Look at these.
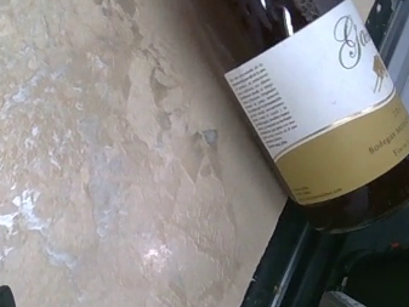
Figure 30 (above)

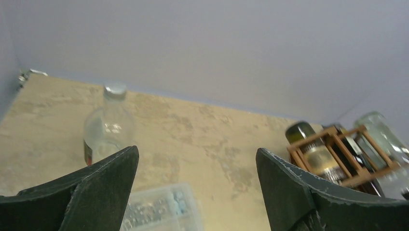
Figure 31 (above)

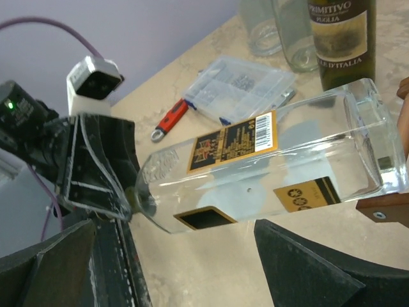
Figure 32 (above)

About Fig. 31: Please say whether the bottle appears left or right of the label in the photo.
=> left
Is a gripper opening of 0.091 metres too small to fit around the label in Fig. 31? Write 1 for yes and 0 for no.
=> 0
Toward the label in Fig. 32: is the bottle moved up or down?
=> down
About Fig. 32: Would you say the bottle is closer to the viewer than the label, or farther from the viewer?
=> farther
